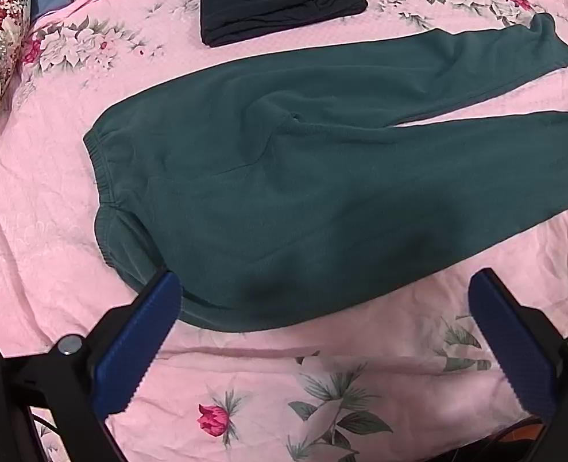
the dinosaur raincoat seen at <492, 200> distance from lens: no dinosaur raincoat in view
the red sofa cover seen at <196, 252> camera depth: not found
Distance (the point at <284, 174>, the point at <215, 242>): 86 mm
